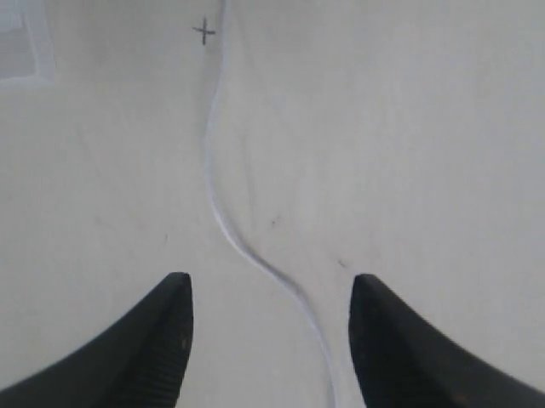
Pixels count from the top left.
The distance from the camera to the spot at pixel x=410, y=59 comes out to 0.165 metres.
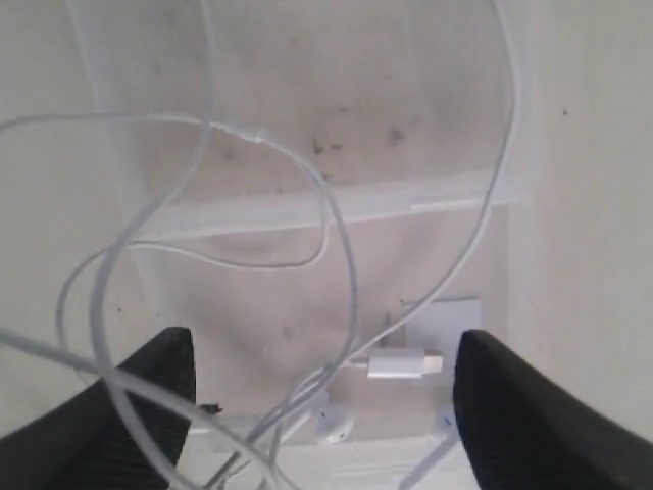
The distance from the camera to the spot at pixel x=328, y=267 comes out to 0.156 metres.
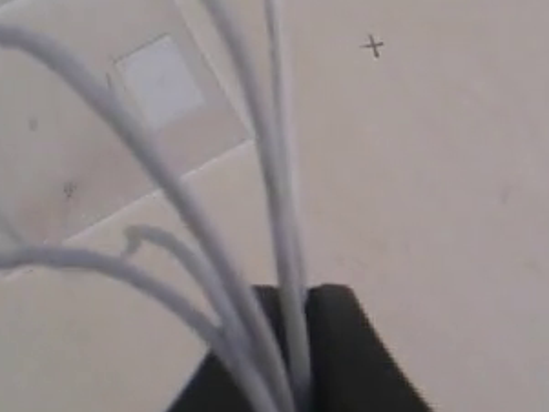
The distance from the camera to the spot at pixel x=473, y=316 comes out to 0.362 metres.
